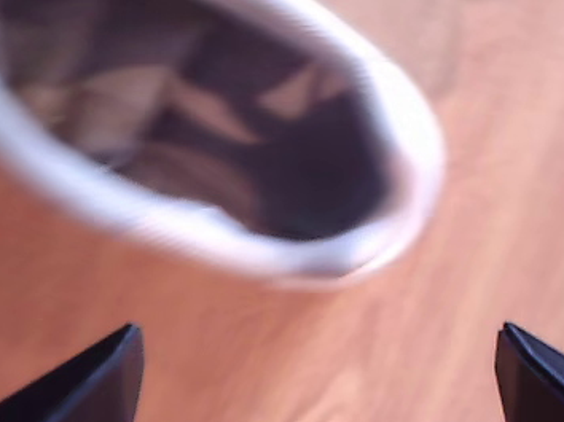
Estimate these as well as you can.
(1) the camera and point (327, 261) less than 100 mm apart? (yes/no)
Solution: No.
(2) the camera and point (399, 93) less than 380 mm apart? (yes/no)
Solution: Yes.
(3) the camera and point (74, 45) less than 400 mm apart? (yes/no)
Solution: Yes.
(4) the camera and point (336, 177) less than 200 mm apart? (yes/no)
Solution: No.
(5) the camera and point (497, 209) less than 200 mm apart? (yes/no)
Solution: No.
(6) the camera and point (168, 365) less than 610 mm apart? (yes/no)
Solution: Yes.
